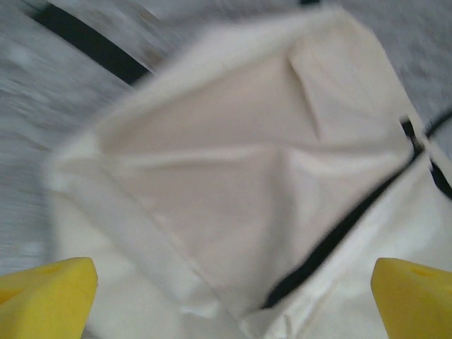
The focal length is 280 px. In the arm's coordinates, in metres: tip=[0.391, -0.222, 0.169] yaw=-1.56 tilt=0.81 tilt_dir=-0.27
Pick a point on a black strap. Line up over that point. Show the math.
Black strap: at (57, 20)
Spot straight below the gripper: (187, 268)
Gap right in the picture ≈ -0.135 m
Gap up in the picture ≈ 0.225 m
Picture right, in the arm's axes = (cos(yaw), sin(yaw)) = (cos(-1.56), sin(-1.56)) = (0.011, -1.000)
Picture up, in the arm's axes = (-sin(yaw), cos(yaw)) = (1.000, 0.011)
Move = gap right · picture right + gap up · picture up = -0.135 · (0.011, -1.000) + 0.225 · (1.000, 0.011) = (0.224, 0.137) m
Goal = tip + move = (0.391, -0.222) + (0.224, 0.137) = (0.615, -0.085) m
Distance to move = √(0.224² + 0.137²) = 0.263 m
Lined up before the move (within 0.02 m)? 0.263 ≥ 0.02, so no
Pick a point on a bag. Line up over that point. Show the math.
Bag: at (234, 198)
Spot straight below the gripper: (187, 268)
Gap right in the picture ≈ 0.035 m
Gap up in the picture ≈ 0.055 m
Picture right, in the arm's axes = (cos(yaw), sin(yaw)) = (cos(-1.56), sin(-1.56)) = (0.011, -1.000)
Picture up, in the arm's axes = (-sin(yaw), cos(yaw)) = (1.000, 0.011)
Move = gap right · picture right + gap up · picture up = 0.035 · (0.011, -1.000) + 0.055 · (1.000, 0.011) = (0.055, -0.034) m
Goal = tip + move = (0.391, -0.222) + (0.055, -0.034) = (0.446, -0.256) m
Distance to move = √(0.055² + (-0.034)²) = 0.065 m
Lined up before the move (within 0.02 m)? 0.065 ≥ 0.02, so no
